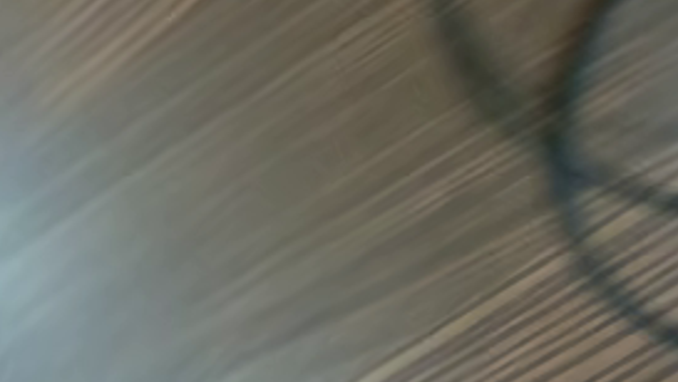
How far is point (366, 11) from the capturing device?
222mm

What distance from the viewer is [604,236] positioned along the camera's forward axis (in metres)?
0.236

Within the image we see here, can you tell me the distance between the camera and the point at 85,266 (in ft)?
0.811

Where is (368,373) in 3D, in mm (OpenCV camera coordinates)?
(9, 56, 252)

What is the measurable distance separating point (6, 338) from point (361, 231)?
11.8cm

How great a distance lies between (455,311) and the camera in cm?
24.5

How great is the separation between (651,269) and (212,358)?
5.31 inches

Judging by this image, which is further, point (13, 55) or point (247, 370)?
point (247, 370)

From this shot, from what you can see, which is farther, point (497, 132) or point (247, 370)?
point (247, 370)

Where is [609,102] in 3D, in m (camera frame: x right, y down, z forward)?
(0.076, -0.025, 0.226)

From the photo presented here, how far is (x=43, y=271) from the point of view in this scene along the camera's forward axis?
24.9 centimetres

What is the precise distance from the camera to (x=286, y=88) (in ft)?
0.752

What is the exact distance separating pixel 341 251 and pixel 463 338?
4.6cm

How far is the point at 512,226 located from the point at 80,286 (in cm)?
13.2

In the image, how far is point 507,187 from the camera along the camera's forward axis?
23.4cm

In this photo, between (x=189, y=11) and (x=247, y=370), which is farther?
(x=247, y=370)

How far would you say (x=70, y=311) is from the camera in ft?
0.826

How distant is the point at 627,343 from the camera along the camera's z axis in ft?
0.804

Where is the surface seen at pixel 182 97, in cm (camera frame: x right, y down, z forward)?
(-4.5, -2.7, 23.2)

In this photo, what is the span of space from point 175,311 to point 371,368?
6.3 centimetres

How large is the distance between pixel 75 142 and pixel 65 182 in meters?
0.013
